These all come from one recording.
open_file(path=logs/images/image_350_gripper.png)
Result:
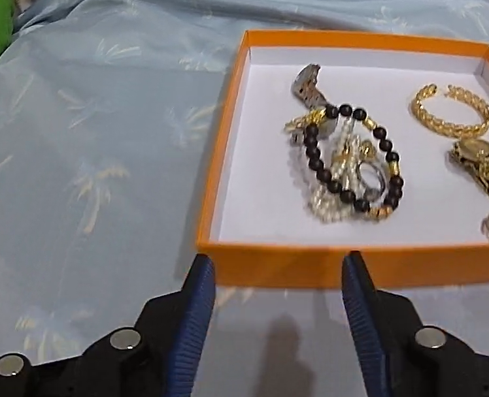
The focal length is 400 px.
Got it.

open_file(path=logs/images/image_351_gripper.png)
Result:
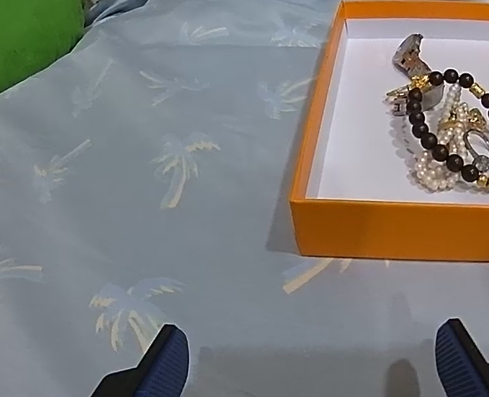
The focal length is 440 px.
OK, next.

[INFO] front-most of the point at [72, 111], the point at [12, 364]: point at [12, 364]
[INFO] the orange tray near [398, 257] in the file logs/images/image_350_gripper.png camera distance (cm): 14.8
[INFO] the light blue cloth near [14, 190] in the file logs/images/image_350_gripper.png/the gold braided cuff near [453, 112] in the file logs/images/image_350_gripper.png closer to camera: light blue cloth
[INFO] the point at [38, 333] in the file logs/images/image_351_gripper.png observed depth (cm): 17.1
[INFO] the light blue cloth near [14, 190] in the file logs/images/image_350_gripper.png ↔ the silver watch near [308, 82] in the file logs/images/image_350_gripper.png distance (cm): 20.5
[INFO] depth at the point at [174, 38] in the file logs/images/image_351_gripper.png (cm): 36.1
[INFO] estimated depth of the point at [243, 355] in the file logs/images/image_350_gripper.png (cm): 15.0
